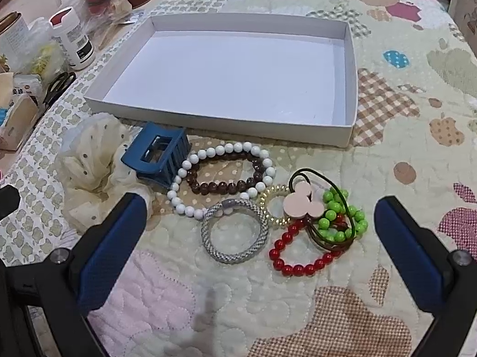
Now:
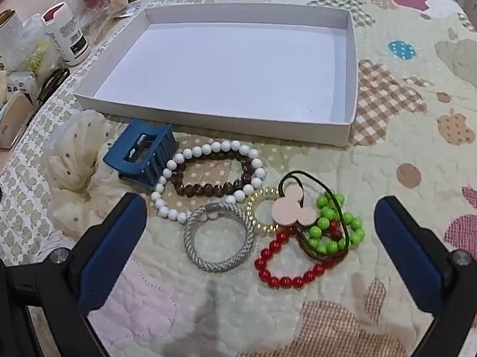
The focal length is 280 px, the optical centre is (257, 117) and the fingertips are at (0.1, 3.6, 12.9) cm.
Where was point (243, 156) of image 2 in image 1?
[254, 157]
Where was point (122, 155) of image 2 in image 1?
[139, 156]
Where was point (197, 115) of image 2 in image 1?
[207, 118]
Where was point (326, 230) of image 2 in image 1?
[333, 221]
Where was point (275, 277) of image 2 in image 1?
[288, 266]
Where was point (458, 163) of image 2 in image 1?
[449, 162]
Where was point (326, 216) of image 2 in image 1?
[332, 209]
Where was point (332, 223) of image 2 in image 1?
[338, 215]
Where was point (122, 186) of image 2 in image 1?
[140, 185]
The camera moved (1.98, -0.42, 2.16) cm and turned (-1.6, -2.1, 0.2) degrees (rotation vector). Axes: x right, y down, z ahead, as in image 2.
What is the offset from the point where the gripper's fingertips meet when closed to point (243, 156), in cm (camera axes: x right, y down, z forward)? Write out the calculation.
Same point in image 1: (254, 157)
Lens distortion: small
Without the rotation = (254, 157) rotated by (1.6, 2.1, -0.2) degrees = (264, 149)
Shift in x = 264 − 243 = 21 px
Pixels from centre = 264 − 257 = 7 px
Depth = (focal length × move right − pixels from centre × move ahead) / shift = (280 × 1.98 − 7 × 2.16) / 21 = (554.4 − 15.12) / 21 = 539.28 / 21 = 25.7 cm
Right of the camera = (x − centre x) × depth / focal length = (243 − 257) × 25.7 / 280 = -1.3 cm
Down from the camera = (y − centre y) × depth / focal length = (156 − 117) × 25.7 / 280 = 3.6 cm
From the fingertips = (right, down, depth) − fingertips = (-1.3, 3.6, 25.7) − (0.1, 3.6, 12.9) = (-1.4, 0.0, 12.8) cm
Between the fingers? no
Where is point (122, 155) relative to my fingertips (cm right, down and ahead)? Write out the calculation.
Same point in image 1: (139, 156)
Lens distortion: too large to triangulate
Depth by eye ≈ 23.6 cm
Right of the camera ≈ -12.5 cm
Down from the camera ≈ 3.6 cm
From the fingertips = (right, down, depth) − fingertips = (-12.5, 3.6, 23.6) − (0.1, 3.6, 12.9) = (-12.6, 0.0, 10.7) cm
Between the fingers? no
